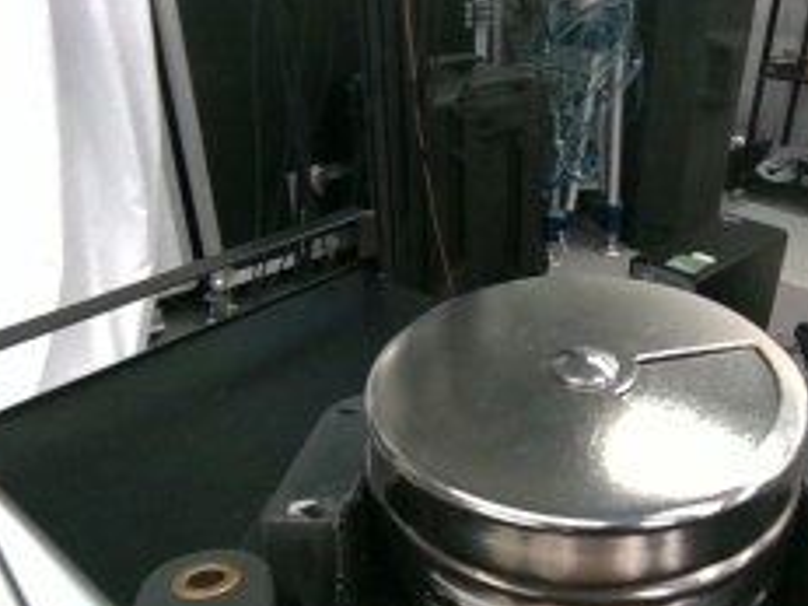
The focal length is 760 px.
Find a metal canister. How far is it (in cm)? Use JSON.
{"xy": [585, 404], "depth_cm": 6.9}
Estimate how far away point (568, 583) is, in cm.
6.0
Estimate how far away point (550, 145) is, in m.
2.099
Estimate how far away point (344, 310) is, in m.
0.368
